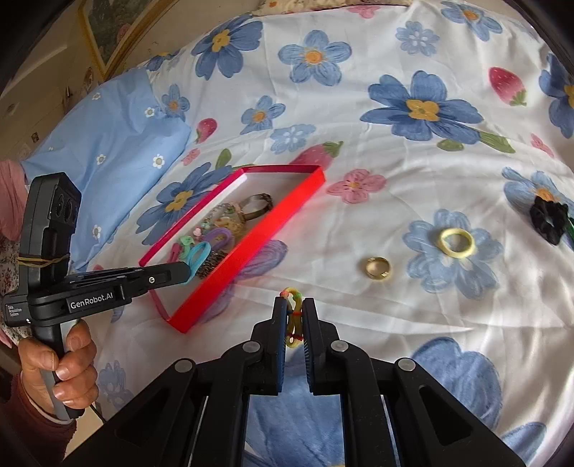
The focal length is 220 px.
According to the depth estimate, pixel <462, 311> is 13 centimeters from the camera.
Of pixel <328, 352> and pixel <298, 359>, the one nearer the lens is pixel <328, 352>.
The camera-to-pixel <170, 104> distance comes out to 65 centimeters.
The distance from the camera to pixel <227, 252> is 28 centimeters.
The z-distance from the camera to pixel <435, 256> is 18 centimeters.
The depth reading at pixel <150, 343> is 20 centimeters.
